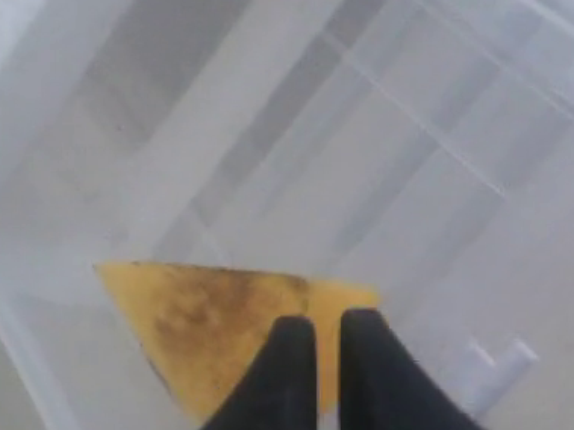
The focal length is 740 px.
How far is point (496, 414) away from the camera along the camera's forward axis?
32.1 cm

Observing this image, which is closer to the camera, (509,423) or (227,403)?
(227,403)

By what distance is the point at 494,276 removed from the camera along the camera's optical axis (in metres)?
0.340

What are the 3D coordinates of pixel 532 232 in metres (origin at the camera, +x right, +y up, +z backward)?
(0.111, -0.008, -0.335)

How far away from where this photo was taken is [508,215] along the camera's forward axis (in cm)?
34.4

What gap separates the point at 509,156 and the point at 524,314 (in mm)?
70

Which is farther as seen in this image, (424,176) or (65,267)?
(65,267)

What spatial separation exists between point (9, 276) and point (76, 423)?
0.127 metres

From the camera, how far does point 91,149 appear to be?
0.507 meters

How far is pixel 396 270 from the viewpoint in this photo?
0.331m

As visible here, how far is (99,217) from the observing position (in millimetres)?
528

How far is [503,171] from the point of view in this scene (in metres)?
0.325

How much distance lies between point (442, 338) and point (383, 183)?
93 mm

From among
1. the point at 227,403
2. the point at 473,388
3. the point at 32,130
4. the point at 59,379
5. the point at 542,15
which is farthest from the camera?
the point at 59,379

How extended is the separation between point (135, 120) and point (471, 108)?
216mm

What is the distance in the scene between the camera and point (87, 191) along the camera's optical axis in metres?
0.527

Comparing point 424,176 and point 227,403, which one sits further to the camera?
point 424,176

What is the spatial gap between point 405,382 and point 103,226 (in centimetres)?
45.0

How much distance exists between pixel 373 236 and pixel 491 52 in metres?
0.087

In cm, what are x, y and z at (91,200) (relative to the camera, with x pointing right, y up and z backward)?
(-13.7, 1.0, -53.2)

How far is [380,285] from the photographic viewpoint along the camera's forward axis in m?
0.330

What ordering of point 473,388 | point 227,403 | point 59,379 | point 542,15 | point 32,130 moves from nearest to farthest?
point 227,403 < point 32,130 < point 542,15 < point 473,388 < point 59,379

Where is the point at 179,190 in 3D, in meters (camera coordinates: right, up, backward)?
(-0.054, 0.013, -0.378)
